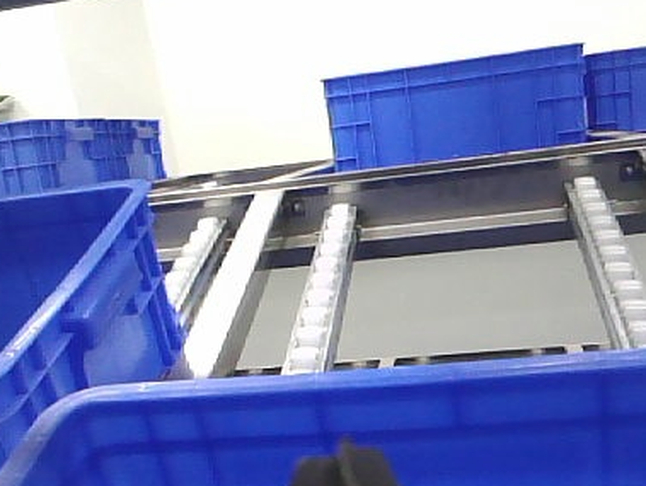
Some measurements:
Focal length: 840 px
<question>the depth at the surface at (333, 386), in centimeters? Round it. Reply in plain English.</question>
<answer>The range from the camera to the surface at (333, 386) is 42 cm.</answer>
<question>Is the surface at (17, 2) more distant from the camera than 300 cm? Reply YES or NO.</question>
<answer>NO.</answer>
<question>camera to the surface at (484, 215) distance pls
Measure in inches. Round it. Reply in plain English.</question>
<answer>The z-distance from the camera to the surface at (484, 215) is 43 in.</answer>
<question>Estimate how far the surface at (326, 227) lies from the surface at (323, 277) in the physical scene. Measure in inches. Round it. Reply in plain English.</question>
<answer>From the surface at (323, 277) to the surface at (326, 227) it is 5 in.</answer>
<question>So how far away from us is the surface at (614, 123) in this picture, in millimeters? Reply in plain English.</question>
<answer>The estimated depth of the surface at (614, 123) from the camera is 1747 mm.</answer>
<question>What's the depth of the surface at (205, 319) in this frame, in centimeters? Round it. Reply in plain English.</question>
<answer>The surface at (205, 319) is at a depth of 82 cm.</answer>
